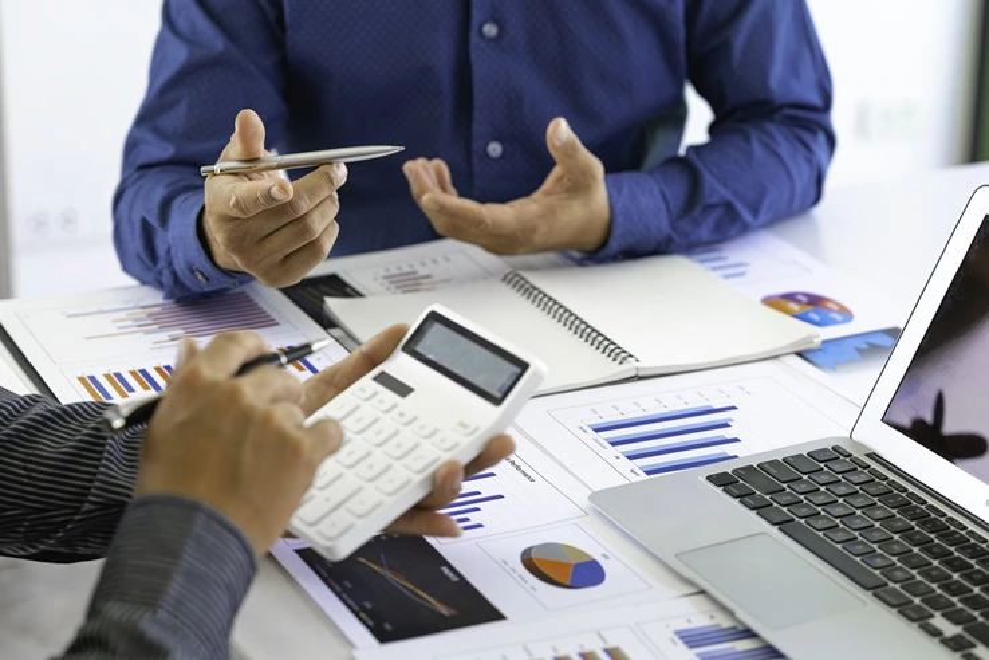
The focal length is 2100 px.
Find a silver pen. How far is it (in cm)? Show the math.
Location: (302, 158)
Edge pixels: (200, 172), (404, 148)
Apparent span = √((404 − 200)² + (172 − 148)²) = 205 px
True span ≈ 13.1 cm
Distance = focal length × true span / apparent span = 2100 × 13.1 / 205 = 134.2 cm
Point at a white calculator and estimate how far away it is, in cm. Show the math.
Location: (413, 425)
Edge pixels: (303, 538), (496, 337)
Apparent span = √((496 − 303)² + (538 − 337)²) = 279 px
True span ≈ 15.5 cm
Distance = focal length × true span / apparent span = 2100 × 15.5 / 279 = 116.7 cm
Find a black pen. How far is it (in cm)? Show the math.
Location: (152, 404)
Edge pixels: (103, 423), (331, 340)
Apparent span = √((331 − 103)² + (423 − 340)²) = 243 px
True span ≈ 12.8 cm
Distance = focal length × true span / apparent span = 2100 × 12.8 / 243 = 110.6 cm
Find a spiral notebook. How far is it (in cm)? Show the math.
Location: (606, 321)
Edge pixels: (324, 301), (815, 329)
Apparent span = √((815 − 324)² + (329 − 301)²) = 492 px
True span ≈ 34.6 cm
Distance = focal length × true span / apparent span = 2100 × 34.6 / 492 = 147.7 cm
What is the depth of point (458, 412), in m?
1.170
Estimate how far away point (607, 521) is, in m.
1.217
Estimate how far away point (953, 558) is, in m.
1.150
